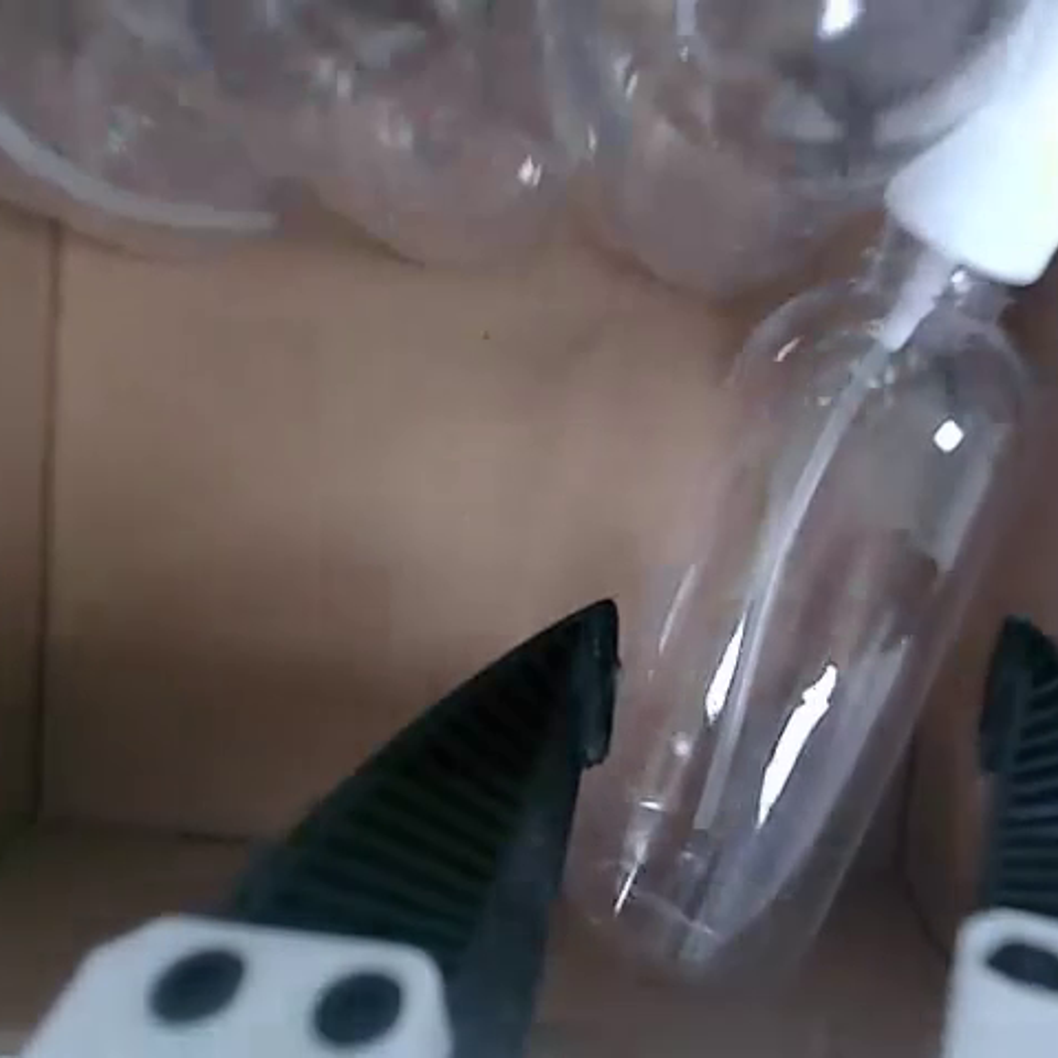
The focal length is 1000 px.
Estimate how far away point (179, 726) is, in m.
0.179
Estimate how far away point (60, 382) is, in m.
0.175
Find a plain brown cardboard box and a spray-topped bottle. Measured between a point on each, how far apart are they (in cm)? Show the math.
Plain brown cardboard box: pixel (287, 479), depth ≈ 17.7 cm
Spray-topped bottle: pixel (776, 682), depth ≈ 17.8 cm
Offset in the image plane ≈ 9.4 cm
Depth offset = 17.8 - 17.7 = 0.1 cm
Straight-line distance = √(offset in the image plane² + depth offset²) = √(9.4² + 0.1²) = 9.4 cm
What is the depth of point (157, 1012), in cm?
7.1
